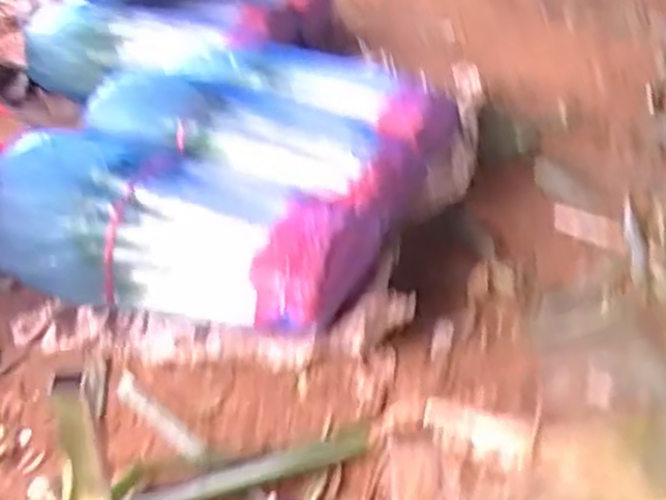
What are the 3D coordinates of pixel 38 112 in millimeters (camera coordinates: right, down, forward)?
(-817, -382, 2289)

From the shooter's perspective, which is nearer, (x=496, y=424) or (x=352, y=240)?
(x=496, y=424)

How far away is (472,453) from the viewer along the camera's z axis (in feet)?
3.50

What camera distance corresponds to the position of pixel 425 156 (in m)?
1.76

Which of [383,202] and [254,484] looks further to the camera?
[383,202]

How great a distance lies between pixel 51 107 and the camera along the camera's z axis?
2.29 m

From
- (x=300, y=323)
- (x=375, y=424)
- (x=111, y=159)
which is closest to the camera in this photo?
(x=375, y=424)

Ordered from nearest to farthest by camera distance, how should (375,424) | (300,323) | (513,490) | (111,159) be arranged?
(513,490) < (375,424) < (300,323) < (111,159)

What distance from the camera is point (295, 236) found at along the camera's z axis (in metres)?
1.35

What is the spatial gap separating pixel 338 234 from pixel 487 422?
425mm

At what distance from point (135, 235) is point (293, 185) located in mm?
326

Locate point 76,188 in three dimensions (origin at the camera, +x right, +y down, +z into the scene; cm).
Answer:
(-44.2, -10.5, 142.2)

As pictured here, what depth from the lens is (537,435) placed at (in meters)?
1.06

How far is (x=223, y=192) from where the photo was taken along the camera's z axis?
154.4 centimetres

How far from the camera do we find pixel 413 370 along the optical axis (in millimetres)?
1350

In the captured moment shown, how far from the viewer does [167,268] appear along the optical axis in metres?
1.39

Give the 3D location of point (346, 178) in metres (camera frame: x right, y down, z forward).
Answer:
(0.026, -0.135, 1.554)

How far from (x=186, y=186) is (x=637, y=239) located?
2.862 ft

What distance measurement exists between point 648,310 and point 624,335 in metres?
0.09

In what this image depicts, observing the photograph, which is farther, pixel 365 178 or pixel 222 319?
pixel 365 178

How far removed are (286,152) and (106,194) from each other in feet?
1.20

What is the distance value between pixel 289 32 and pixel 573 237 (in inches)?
48.45

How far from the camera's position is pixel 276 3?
8.117 feet
